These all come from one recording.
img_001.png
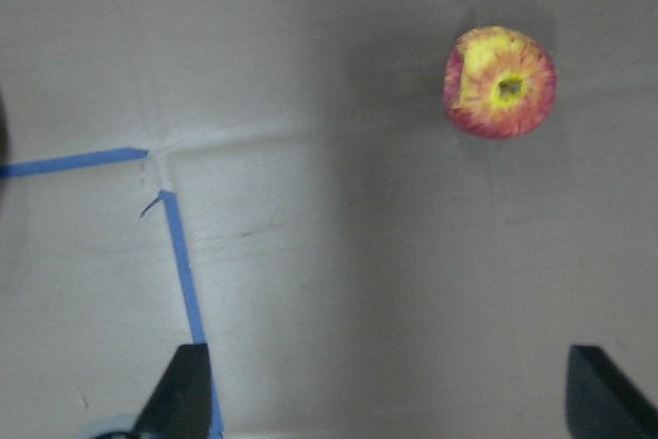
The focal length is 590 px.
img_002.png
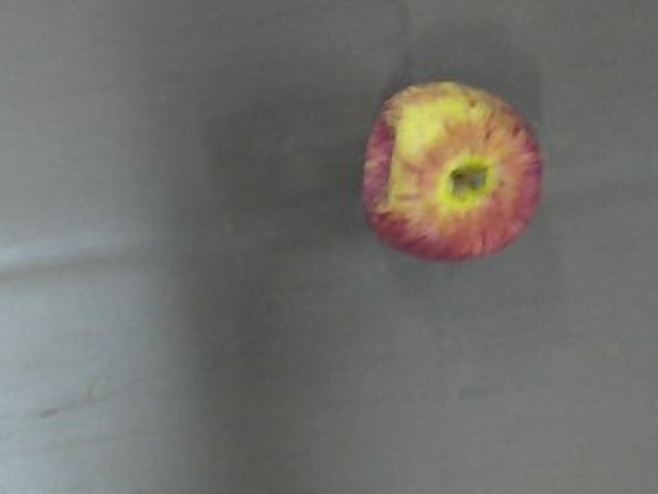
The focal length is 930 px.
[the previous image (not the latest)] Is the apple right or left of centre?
Right
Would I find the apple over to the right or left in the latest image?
Right
